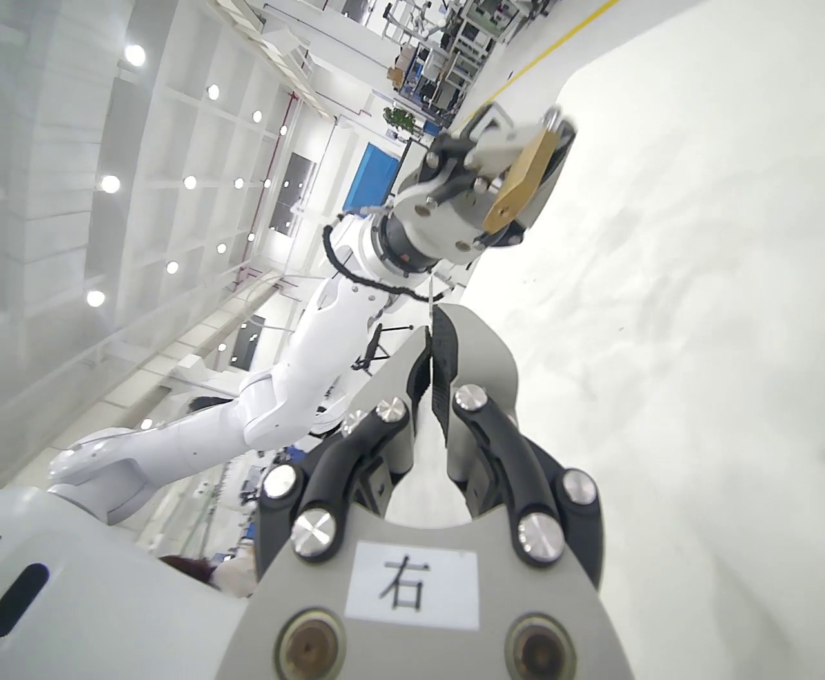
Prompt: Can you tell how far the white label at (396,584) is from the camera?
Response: About 5.6cm.

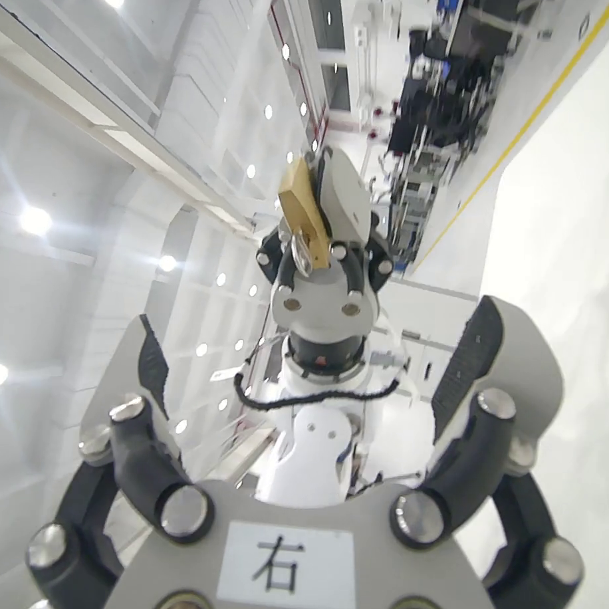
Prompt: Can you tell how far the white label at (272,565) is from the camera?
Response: About 5.9cm.

